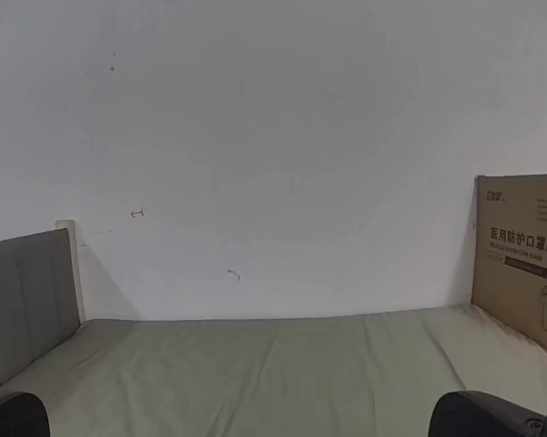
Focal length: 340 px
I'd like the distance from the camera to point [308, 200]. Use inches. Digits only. 44.2
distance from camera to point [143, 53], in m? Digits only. 1.061
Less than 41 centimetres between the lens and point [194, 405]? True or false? false
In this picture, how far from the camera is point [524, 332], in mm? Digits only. 842
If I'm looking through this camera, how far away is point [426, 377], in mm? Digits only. 687
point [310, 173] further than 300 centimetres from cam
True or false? false
